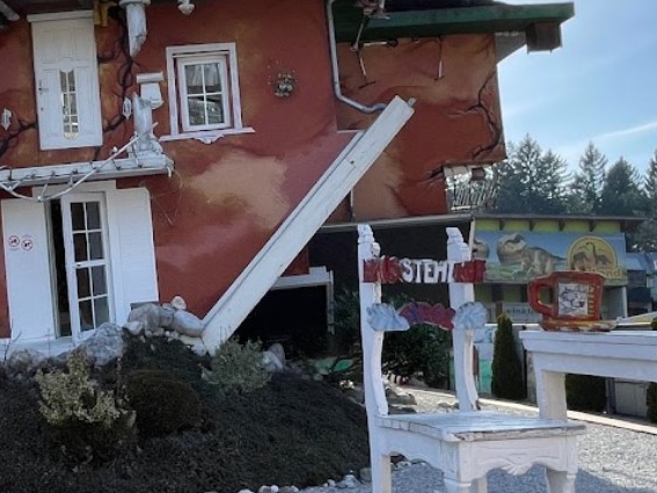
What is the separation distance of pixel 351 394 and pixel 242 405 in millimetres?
3320

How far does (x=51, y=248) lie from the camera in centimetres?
1179

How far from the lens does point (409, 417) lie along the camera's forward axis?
4.85 m

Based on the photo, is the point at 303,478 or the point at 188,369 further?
the point at 188,369

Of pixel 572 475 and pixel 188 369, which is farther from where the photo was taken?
pixel 188 369

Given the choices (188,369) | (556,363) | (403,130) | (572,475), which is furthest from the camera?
(403,130)

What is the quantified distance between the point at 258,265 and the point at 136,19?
133 inches

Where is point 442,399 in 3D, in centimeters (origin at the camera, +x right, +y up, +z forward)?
(167, -225, 1381)

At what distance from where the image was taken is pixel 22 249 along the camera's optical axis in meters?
11.6

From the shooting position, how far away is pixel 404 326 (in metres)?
5.08

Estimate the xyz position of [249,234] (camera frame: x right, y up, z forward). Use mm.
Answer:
(-1005, 150, 11728)

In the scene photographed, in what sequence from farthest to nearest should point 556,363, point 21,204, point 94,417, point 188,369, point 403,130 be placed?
point 403,130, point 21,204, point 188,369, point 94,417, point 556,363

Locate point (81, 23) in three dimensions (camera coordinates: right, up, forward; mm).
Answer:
(-3227, 2908, 11828)

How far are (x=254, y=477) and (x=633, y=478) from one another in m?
3.26

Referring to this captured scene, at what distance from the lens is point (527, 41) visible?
49.8 ft

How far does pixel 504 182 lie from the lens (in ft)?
220

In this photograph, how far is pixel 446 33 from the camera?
15065mm

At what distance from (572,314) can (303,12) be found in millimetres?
7922

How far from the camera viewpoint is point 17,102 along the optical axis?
11.7 meters

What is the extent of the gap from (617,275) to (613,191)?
85.9 feet

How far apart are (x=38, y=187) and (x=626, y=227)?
37.9 m

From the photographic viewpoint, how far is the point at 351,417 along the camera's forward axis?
10031 millimetres

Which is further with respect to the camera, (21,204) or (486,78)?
(486,78)
